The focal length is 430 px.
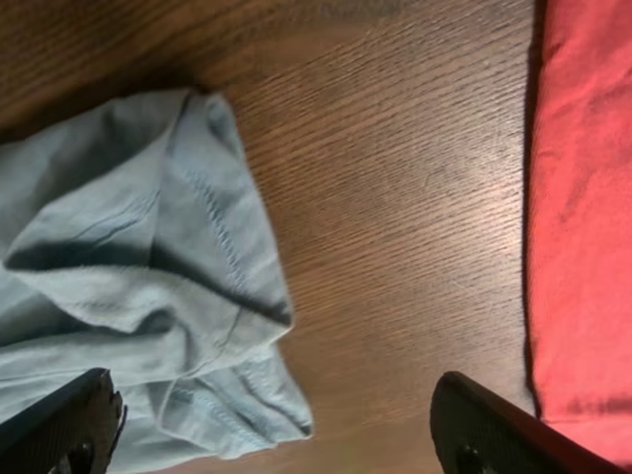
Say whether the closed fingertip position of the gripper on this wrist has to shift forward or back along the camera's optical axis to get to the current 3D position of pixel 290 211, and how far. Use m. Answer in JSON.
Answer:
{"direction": "forward", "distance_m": 0.063}

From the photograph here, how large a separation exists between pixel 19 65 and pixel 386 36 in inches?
4.41

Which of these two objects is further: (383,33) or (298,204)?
(298,204)

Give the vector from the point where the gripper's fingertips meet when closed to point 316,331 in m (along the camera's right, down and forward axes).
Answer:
(0.009, 0.007, 0.095)

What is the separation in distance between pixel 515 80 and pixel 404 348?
118 millimetres

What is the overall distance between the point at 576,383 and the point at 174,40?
0.231 meters

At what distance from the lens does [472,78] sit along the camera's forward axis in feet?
0.454

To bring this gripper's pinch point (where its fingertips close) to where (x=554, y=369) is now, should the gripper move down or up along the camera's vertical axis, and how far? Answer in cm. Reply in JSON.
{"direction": "down", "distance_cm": 2.7}

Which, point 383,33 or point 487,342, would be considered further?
point 487,342

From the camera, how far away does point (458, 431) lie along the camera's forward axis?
0.086 meters

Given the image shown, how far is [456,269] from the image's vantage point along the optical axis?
0.178 m

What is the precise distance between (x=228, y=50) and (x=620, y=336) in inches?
8.12

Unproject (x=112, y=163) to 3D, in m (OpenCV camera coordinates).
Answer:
(-0.060, -0.022, 0.121)

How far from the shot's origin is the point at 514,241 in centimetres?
17.3

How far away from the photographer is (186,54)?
125 millimetres

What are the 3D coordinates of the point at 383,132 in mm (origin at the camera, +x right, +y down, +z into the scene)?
(22, -35, 145)

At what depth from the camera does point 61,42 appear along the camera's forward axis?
0.120m

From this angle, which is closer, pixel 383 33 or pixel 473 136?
pixel 383 33

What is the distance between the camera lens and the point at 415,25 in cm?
12.8

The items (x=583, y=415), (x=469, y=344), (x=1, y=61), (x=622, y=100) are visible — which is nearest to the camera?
(x=1, y=61)

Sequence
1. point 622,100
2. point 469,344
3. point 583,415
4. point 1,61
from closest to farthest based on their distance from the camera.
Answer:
point 1,61
point 622,100
point 469,344
point 583,415

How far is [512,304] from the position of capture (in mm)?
191

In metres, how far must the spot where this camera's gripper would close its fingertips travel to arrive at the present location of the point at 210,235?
0.057

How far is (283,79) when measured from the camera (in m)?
0.132

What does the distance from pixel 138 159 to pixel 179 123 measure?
0.62 inches

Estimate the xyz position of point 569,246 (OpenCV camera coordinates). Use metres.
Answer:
(0.097, 0.004, 0.175)

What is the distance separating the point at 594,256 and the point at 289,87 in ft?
0.451
